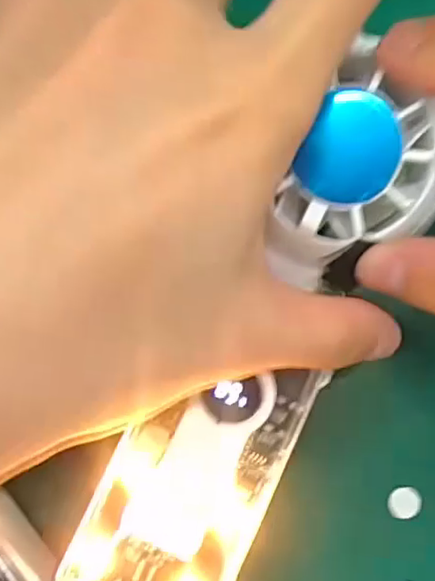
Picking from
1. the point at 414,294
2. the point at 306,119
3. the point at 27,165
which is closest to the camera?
the point at 27,165

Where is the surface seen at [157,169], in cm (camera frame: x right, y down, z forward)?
(-1.0, -2.1, 10.1)

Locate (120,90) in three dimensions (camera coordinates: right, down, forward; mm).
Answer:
(-17, -34, 103)

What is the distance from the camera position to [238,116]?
107 millimetres

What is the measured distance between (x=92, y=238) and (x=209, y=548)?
97 millimetres

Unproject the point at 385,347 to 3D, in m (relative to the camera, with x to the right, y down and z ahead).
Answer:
(0.046, 0.016, 0.157)

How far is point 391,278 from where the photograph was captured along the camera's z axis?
14.8cm

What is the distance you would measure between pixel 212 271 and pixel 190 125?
28 mm

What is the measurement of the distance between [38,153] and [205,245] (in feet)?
0.111

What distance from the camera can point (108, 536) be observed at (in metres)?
0.157

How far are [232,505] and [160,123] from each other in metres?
0.103

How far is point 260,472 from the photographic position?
159mm

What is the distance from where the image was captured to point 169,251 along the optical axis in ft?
0.351

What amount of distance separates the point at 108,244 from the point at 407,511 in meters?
0.140

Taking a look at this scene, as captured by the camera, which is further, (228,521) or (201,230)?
(228,521)

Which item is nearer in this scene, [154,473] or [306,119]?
[306,119]

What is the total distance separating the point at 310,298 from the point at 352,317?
1.4cm

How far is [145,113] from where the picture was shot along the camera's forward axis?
102mm

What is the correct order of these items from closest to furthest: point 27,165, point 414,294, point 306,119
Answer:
point 27,165 < point 306,119 < point 414,294

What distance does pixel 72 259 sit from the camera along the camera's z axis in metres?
0.097

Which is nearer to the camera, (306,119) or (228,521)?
(306,119)

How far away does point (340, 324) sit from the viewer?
0.143m

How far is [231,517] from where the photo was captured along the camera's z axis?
0.155 m
